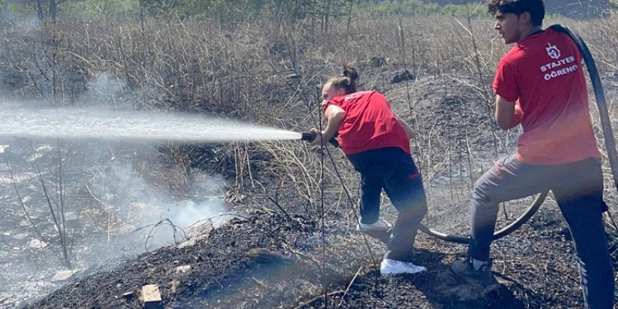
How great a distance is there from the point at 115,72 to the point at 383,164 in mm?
5377

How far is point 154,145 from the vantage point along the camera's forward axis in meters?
8.06

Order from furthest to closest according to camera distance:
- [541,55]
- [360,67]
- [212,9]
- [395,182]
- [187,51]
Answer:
[212,9] > [360,67] > [187,51] > [395,182] > [541,55]

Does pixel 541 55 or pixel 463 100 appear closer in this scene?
pixel 541 55

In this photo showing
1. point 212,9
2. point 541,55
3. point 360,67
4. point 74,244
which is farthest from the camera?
point 212,9

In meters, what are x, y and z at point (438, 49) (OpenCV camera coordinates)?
(2.06, -1.68, 12.50)

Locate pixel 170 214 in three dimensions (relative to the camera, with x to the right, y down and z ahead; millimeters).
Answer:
(-1277, 553, 7030)

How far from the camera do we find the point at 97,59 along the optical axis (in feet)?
30.9

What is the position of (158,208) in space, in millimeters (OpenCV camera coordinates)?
(-1435, 512, 7244)

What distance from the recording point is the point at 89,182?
773 cm

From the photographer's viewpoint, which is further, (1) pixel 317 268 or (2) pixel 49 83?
(2) pixel 49 83

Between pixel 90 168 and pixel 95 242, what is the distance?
61.1 inches

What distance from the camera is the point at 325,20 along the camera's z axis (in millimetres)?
17778

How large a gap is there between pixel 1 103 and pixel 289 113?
3.60m

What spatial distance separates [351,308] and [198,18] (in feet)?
38.0

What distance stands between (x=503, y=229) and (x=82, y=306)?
2.50m

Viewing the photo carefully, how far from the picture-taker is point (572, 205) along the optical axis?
3850 millimetres

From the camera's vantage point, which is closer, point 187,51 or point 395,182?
point 395,182

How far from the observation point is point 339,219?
18.4 ft

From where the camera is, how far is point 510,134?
8433 mm

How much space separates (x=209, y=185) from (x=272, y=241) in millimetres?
3086

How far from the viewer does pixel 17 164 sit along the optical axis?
803cm

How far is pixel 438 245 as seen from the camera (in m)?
4.97
